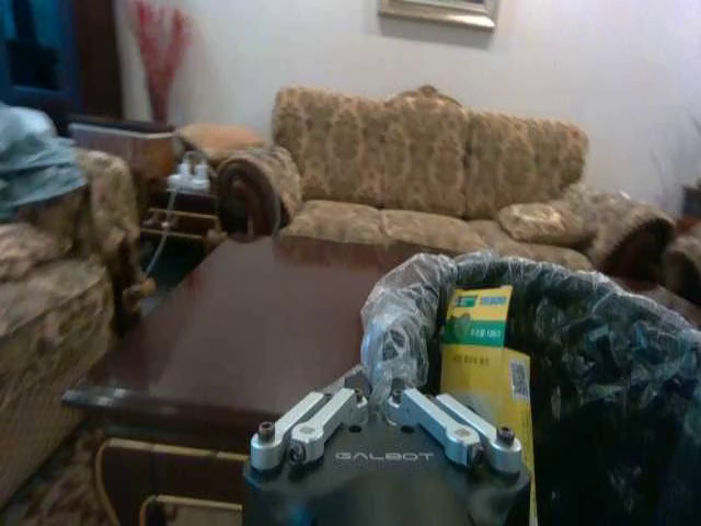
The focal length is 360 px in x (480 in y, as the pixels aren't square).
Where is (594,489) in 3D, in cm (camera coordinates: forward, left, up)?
(26.4, -18.2, -12.6)

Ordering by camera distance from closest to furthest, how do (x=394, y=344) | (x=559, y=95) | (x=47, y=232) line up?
(x=394, y=344) < (x=47, y=232) < (x=559, y=95)

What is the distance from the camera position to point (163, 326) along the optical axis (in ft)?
2.704

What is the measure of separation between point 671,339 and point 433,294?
0.160 m

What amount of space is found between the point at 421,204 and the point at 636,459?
2.114 m

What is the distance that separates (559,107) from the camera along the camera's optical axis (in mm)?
2510

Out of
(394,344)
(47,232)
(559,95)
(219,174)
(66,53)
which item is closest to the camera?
(394,344)

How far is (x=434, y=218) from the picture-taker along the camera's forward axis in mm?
2132

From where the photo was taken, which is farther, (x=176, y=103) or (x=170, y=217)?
(x=176, y=103)

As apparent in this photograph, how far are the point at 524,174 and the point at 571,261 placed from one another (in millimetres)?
634

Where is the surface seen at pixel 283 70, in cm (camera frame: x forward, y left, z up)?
(249.9, 48.2, 102.3)

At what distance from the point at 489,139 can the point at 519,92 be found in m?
0.490

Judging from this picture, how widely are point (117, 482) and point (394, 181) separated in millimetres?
1896

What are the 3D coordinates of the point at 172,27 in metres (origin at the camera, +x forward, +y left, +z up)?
(2.408, 1.213, 1.203)

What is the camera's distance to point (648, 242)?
68.78 inches

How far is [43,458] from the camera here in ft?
3.672

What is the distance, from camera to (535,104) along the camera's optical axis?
250.9 centimetres

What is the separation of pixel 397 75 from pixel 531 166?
3.315 feet

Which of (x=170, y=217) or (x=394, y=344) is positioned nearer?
(x=394, y=344)

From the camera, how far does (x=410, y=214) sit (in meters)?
2.192

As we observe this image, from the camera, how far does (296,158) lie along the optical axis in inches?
90.37

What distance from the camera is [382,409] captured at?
0.634ft

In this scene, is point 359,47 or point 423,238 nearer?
point 423,238
